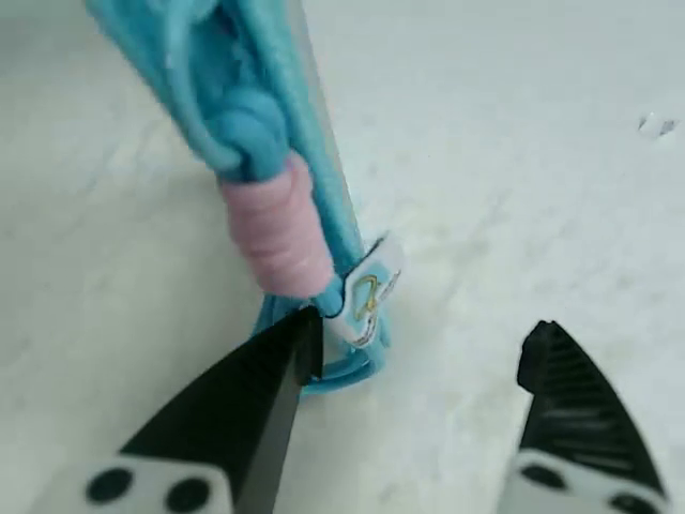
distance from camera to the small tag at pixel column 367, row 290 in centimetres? Approximately 14 centimetres.
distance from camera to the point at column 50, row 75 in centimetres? Approximately 34 centimetres.
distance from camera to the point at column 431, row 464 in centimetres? Approximately 19 centimetres.
